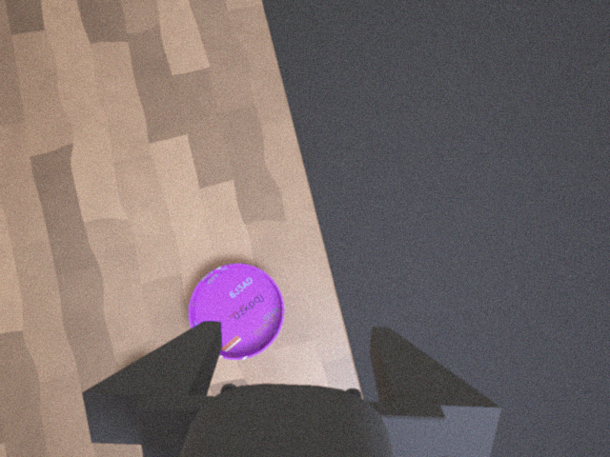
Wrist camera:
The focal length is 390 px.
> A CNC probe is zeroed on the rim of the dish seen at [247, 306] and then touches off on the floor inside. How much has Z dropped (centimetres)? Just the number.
1.5
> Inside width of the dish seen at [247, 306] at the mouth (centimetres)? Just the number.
10.2
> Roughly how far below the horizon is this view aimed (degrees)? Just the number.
83
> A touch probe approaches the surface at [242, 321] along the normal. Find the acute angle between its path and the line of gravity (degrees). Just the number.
0
